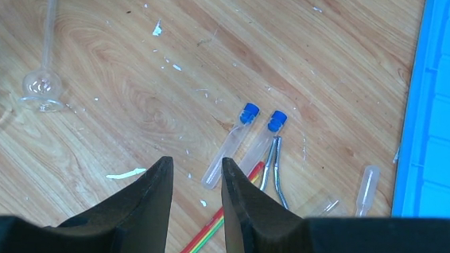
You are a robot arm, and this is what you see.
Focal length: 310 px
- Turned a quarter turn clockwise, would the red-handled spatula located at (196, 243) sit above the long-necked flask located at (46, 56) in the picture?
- No
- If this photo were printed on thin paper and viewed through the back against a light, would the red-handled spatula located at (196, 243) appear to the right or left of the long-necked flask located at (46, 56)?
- Left
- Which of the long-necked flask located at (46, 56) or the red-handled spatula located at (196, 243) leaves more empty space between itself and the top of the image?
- The red-handled spatula
